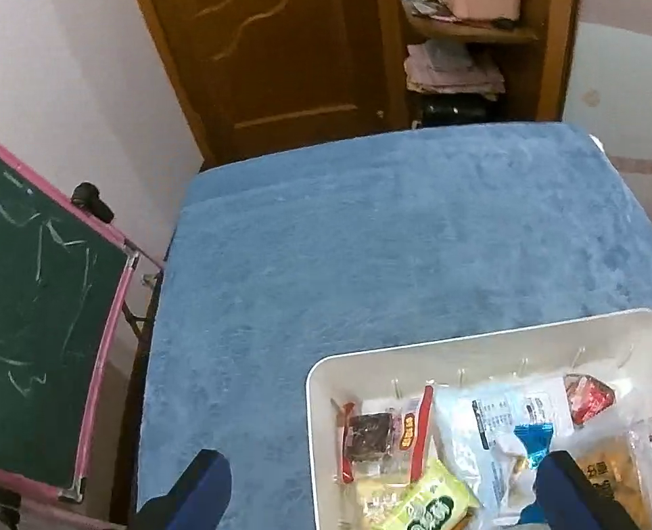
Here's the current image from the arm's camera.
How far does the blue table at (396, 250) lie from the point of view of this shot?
0.480 meters
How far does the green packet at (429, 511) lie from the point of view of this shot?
0.243 meters
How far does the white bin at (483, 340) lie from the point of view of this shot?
0.306 meters
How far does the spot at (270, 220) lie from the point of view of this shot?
0.558 meters
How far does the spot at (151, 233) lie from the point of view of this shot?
1.407 meters
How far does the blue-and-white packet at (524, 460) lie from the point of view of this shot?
0.247 meters
